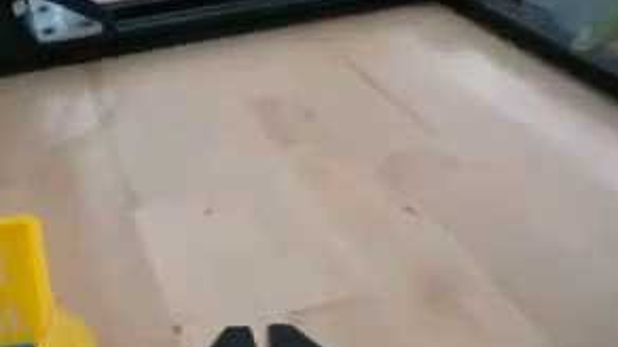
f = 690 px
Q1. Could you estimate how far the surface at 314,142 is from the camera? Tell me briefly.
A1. 413 mm, roughly.

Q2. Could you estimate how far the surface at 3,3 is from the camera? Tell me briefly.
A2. 474 mm, roughly.

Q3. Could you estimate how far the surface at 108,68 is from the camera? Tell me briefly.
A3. 499 mm, roughly.

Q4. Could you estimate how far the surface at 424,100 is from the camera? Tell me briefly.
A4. 459 mm, roughly.

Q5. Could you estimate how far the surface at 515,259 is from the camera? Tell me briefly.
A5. 327 mm, roughly.

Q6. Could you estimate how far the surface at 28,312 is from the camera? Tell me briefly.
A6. 255 mm, roughly.

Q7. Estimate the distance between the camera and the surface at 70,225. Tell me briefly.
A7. The depth is 337 mm.

